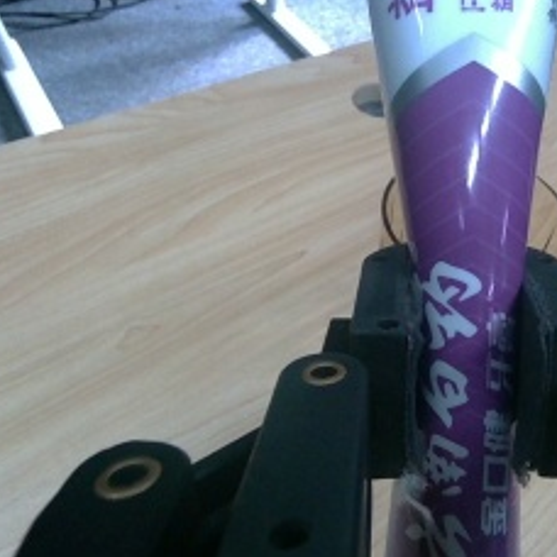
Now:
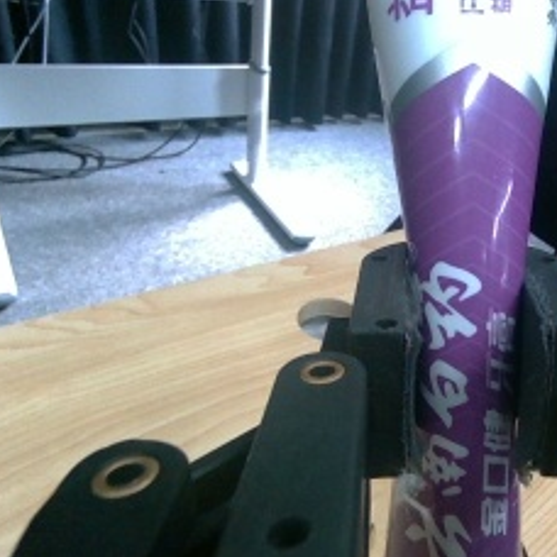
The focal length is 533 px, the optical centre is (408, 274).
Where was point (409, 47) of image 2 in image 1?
moved
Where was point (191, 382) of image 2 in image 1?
[270, 152]
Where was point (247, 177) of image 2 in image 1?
[266, 6]
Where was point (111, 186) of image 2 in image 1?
[130, 27]
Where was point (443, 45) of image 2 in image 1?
moved
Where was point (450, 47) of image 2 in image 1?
moved
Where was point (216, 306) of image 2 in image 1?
[277, 93]
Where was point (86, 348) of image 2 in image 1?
[176, 129]
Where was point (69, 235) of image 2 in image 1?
[102, 80]
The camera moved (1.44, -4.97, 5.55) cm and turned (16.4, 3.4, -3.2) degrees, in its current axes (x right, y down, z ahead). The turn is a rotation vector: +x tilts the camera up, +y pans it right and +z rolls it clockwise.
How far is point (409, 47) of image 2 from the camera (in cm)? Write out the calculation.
In image 1: it moved, so can't triangulate
Depth ≈ 8.5 cm
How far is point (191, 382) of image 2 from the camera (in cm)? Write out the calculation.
In image 1: (270, 152)
Lens distortion: small
Without the rotation = (270, 152) rotated by (-16.4, -3.4, 3.2) degrees = (242, 298)
Parallax in y = 298 − 382 = -84 px
Pixels from centre = 298 − 274 = 24 px
Depth = (focal length × move down − pixels from centre × move ahead) / parallax = (533 × (-4.97) − 24 × 5.55) / (-84) = (-2649.01 − 133.2) / (-84) = -2782.21 / (-84) = 33.1 cm
